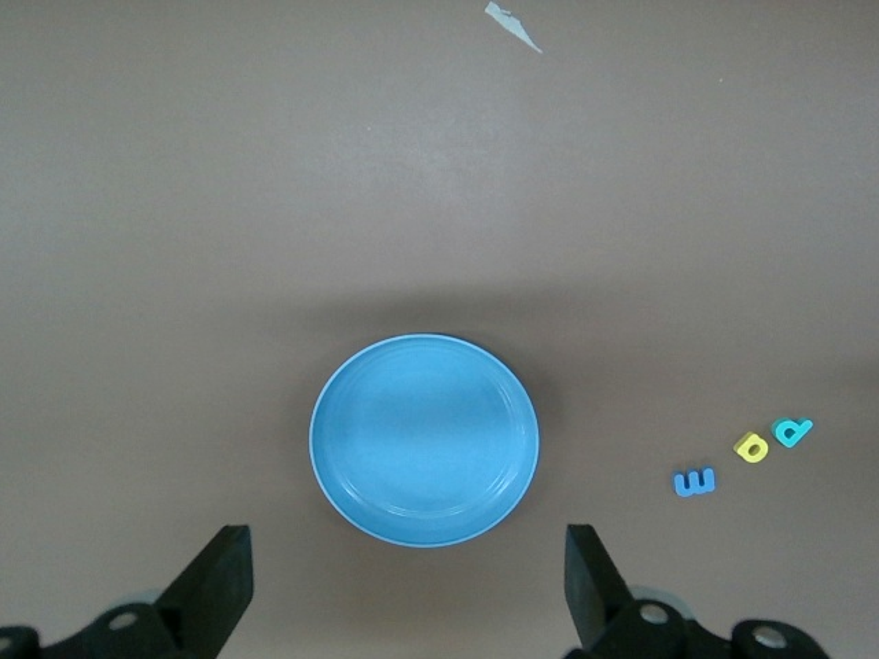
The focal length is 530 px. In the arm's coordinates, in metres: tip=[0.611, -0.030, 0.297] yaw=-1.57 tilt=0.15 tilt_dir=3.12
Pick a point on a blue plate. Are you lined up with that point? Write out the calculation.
Blue plate: pixel (426, 440)
Spot straight below the gripper: (432, 322)
Gap right in the image ≈ -0.008 m
Gap up in the image ≈ -0.105 m
Image right, in the arm's axes = (cos(yaw), sin(yaw)) = (cos(-1.57), sin(-1.57)) = (0.001, -1.000)
Image up, in the arm's axes = (-sin(yaw), cos(yaw)) = (1.000, 0.001)
Move = gap right × image right + gap up × image up = -0.008 × (0.001, -1.000) + (-0.105) × (1.000, 0.001) = (-0.105, 0.008) m
New position = tip + move = (0.611, -0.030) + (-0.105, 0.008) = (0.506, -0.022) m
Distance to move = √((-0.105)² + 0.008²) = 0.105 m
Lined up (within 0.02 m)? 0.105 ≥ 0.02, so no
